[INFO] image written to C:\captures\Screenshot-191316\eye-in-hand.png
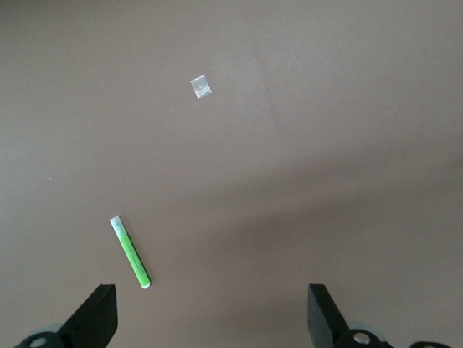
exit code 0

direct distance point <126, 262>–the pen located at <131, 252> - 1 inch.
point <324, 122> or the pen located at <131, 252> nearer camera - Point <324, 122>.
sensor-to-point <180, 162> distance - 20 inches.
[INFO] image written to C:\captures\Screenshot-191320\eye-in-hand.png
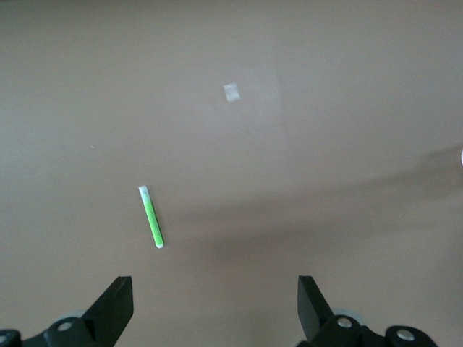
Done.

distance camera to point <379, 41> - 20 inches.
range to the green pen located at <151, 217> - 23 inches.
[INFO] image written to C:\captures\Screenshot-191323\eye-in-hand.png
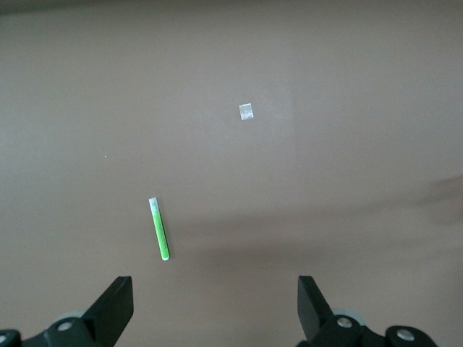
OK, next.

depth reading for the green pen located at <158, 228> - 23 inches.
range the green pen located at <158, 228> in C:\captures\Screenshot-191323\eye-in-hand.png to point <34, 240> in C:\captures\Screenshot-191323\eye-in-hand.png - 11 inches.
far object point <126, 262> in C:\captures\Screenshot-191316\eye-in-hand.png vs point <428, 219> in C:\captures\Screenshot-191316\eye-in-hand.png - Point <126, 262> in C:\captures\Screenshot-191316\eye-in-hand.png.
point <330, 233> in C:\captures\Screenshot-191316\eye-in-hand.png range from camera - 20 inches.
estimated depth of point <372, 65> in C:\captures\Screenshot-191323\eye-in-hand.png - 21 inches.
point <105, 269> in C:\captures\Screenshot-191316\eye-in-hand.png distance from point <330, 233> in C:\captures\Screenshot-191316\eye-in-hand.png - 15 inches.
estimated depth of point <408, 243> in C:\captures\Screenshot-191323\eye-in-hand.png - 22 inches.
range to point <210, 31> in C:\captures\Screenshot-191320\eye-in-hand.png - 21 inches.
